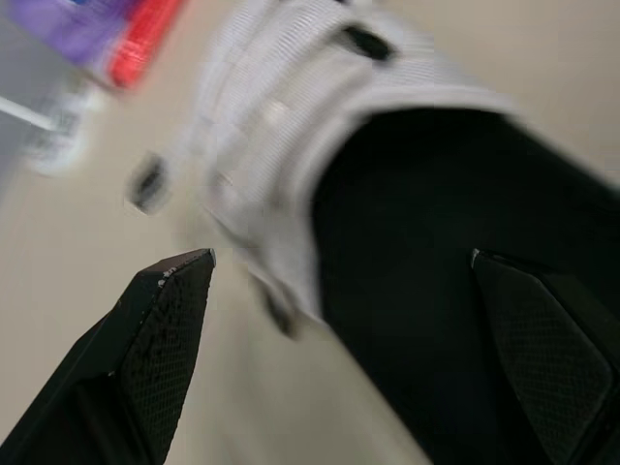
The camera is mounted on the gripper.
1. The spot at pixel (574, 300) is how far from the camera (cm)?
Approximately 6.8cm.
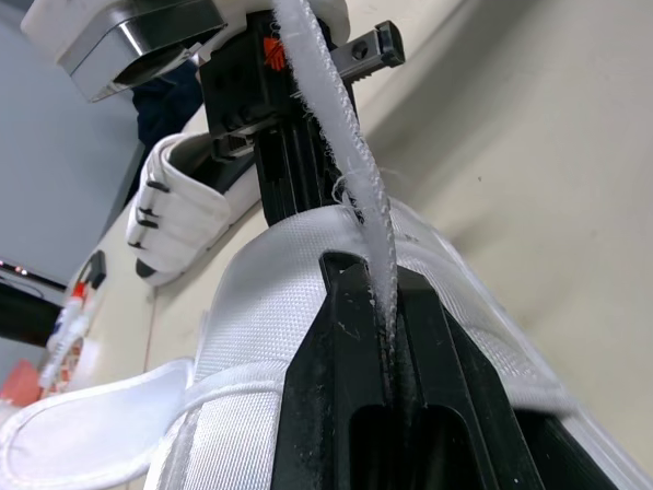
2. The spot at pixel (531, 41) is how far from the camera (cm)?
Approximately 19.1cm.
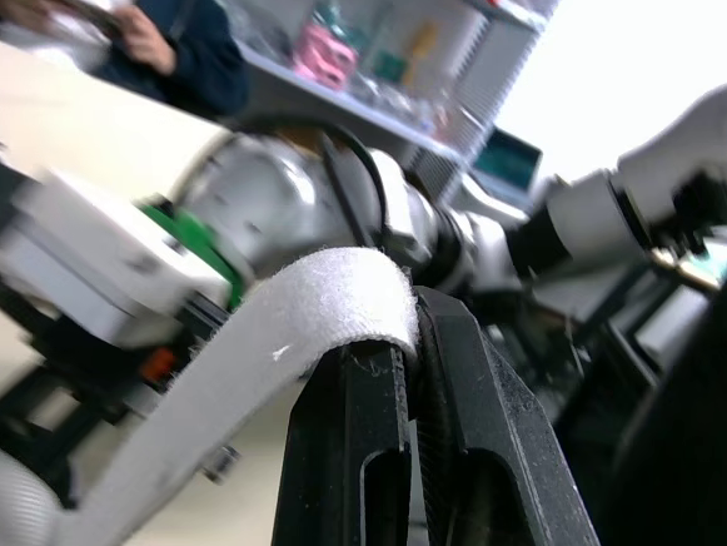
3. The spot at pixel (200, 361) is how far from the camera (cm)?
Approximately 8.0cm.
